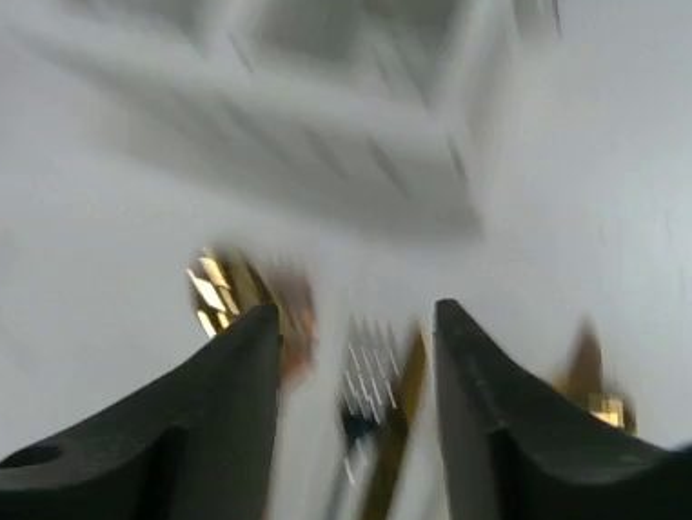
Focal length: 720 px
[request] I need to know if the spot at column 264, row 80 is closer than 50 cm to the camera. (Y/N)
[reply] Y
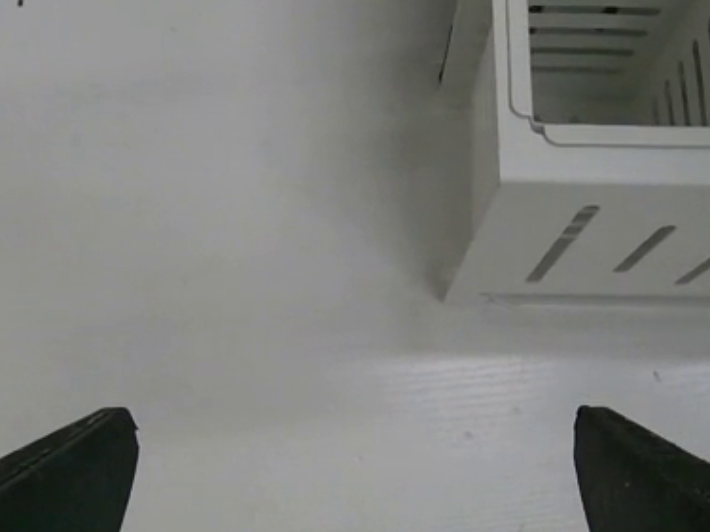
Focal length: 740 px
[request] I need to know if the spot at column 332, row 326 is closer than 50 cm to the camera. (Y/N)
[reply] Y
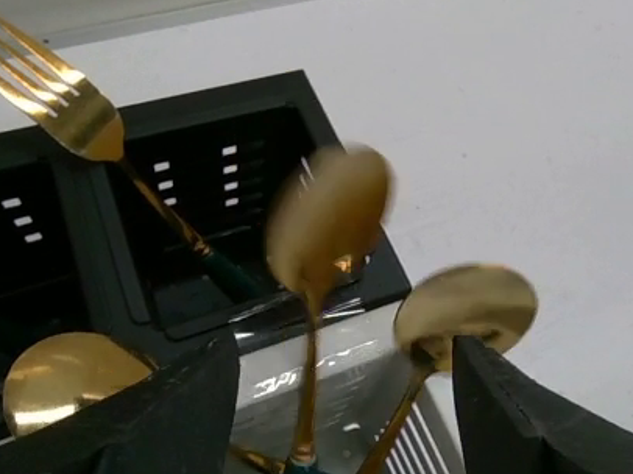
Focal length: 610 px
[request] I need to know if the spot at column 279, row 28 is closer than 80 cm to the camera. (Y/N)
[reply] Y
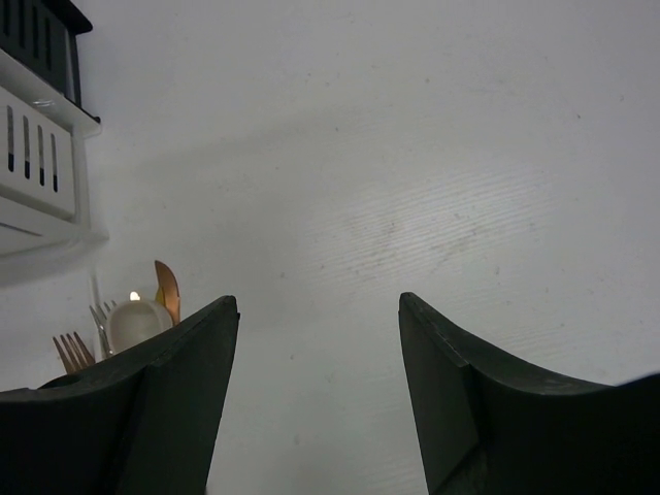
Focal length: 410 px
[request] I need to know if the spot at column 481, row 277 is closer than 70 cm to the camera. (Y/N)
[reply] Y
